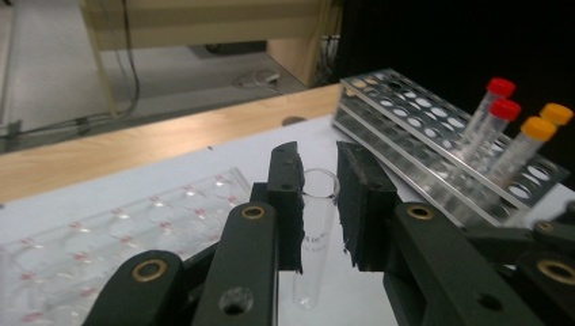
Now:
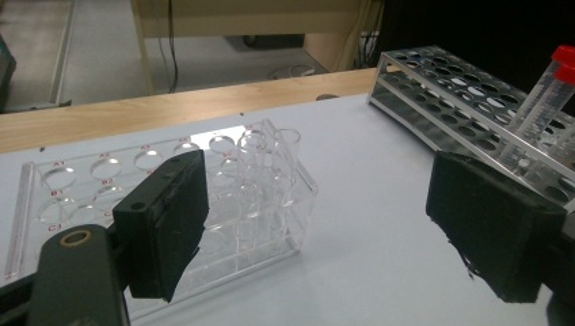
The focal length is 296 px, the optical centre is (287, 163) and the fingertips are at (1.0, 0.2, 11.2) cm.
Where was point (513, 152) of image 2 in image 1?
[461, 173]
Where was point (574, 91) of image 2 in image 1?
[506, 122]
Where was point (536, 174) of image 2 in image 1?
[481, 193]
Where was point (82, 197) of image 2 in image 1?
[57, 278]
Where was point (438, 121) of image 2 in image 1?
[395, 145]
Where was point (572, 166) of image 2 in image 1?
[507, 186]
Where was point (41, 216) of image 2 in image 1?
[13, 305]
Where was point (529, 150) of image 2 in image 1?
[471, 172]
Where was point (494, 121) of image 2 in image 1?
[442, 147]
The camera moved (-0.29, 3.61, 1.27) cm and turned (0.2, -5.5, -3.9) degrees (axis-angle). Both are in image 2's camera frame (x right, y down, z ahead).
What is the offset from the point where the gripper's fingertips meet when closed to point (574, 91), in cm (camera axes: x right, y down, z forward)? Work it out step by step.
Same point in image 1: (506, 122)
Lens distortion: small
Corrected for the turn = (506, 122) rotated by (-0.2, 5.5, 3.9) degrees = (556, 137)
Shift in y = 137 − 91 = 46 px
Pixels from centre = 137 − 163 = -26 px
Depth = (focal length × move down − pixels from centre × move ahead) / shift = (296 × 3.61 − (-26) × 1.27) / 46 = (1068.56 − (-33.02)) / 46 = 1101.58 / 46 = 23.9 cm
Right of the camera ≈ 23.4 cm
Down from the camera ≈ -5.8 cm
From the fingertips = (right, down, depth) − fingertips = (23.4, -5.8, 23.9) − (1.0, 0.2, 11.2) = (22.4, -6.0, 12.7) cm
Is that point where the fingertips would close? no
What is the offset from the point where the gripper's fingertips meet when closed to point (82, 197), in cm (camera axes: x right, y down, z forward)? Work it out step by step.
Same point in image 1: (57, 278)
Lens distortion: small
Corrected for the turn = (57, 278) rotated by (-0.2, 5.5, 3.9) degrees = (93, 258)
Shift in y = 258 − 197 = 61 px
Pixels from centre = 258 − 163 = 95 px
Depth = (focal length × move down − pixels from centre × move ahead) / shift = (296 × 3.61 − 95 × 1.27) / 61 = (1068.56 − 120.65) / 61 = 947.91 / 61 = 15.5 cm
Right of the camera = (x − centre x) × depth / focal length = (82 − 287) × 15.5 / 296 = -10.7 cm
Down from the camera = (y − centre y) × depth / focal length = (197 − 163) × 15.5 / 296 = 1.8 cm
From the fingertips = (right, down, depth) − fingertips = (-10.7, 1.8, 15.5) − (1.0, 0.2, 11.2) = (-11.7, 1.6, 4.3) cm
Is that point where the fingertips would close? no
